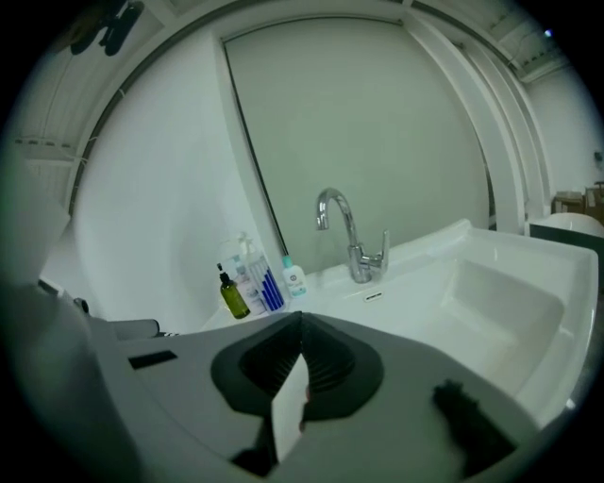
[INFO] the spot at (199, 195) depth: 0.433 m
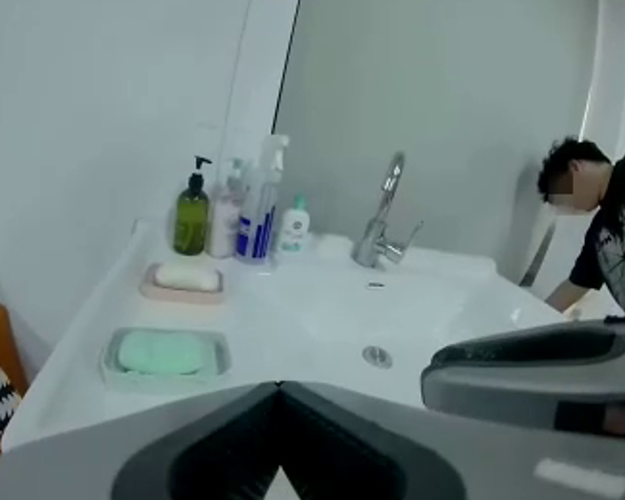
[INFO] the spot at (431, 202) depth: 0.997 m
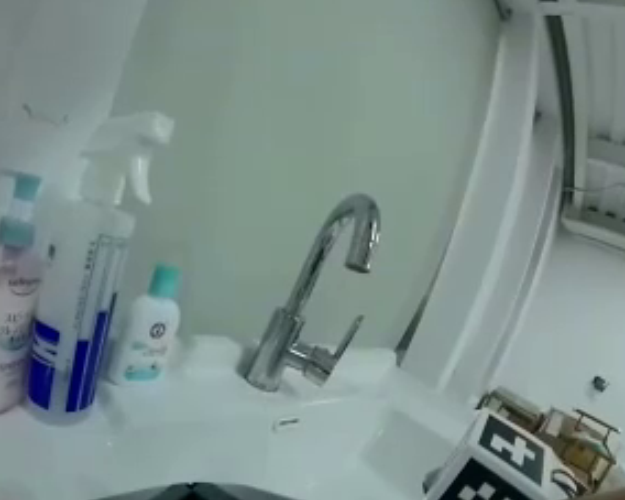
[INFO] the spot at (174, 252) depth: 0.537 m
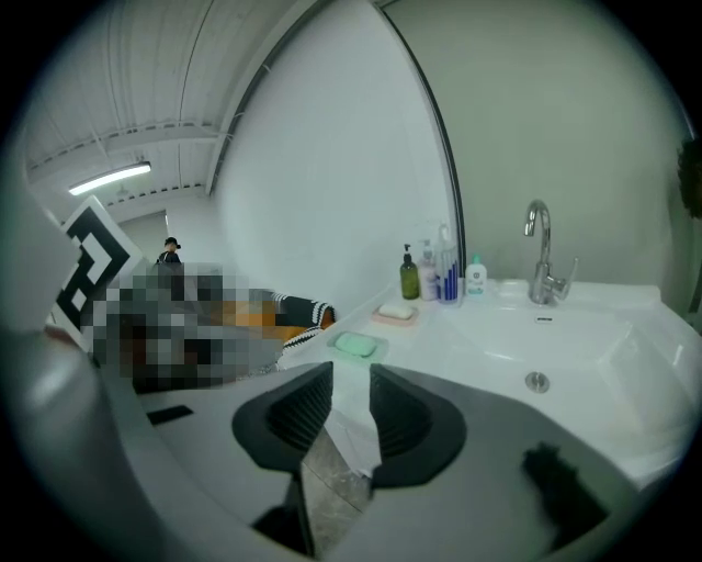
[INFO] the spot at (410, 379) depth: 0.081 m
